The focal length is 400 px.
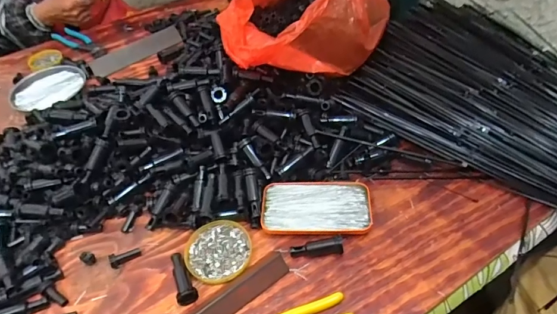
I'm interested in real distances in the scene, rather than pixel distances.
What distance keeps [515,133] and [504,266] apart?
0.612 ft

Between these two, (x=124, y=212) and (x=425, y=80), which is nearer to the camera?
(x=124, y=212)

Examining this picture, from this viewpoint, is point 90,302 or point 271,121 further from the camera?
point 271,121

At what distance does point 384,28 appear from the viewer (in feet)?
2.273

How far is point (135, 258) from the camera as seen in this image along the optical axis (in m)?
0.522

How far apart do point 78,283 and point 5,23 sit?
0.815 metres

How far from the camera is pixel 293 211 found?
538 millimetres

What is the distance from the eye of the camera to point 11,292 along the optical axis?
485 mm

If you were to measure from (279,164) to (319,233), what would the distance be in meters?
0.121

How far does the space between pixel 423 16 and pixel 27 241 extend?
70.3 cm

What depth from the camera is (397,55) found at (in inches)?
26.60

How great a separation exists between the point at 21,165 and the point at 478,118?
0.685 m

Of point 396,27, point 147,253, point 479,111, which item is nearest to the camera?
point 147,253

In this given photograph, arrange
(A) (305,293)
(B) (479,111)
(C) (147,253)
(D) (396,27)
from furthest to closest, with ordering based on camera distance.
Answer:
(D) (396,27)
(B) (479,111)
(C) (147,253)
(A) (305,293)

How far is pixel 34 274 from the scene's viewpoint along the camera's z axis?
0.501 meters

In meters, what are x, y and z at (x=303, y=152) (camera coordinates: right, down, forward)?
(0.037, -0.006, 0.574)

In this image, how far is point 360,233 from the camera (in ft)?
1.677

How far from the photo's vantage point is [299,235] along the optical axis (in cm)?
51.8

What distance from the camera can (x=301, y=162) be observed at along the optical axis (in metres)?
0.568

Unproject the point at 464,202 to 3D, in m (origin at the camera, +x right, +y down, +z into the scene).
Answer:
(0.256, 0.063, 0.533)

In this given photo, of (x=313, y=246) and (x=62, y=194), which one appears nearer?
(x=313, y=246)

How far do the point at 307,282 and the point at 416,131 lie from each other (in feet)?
0.958

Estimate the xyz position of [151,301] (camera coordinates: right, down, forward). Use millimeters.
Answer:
(-152, 174, 484)
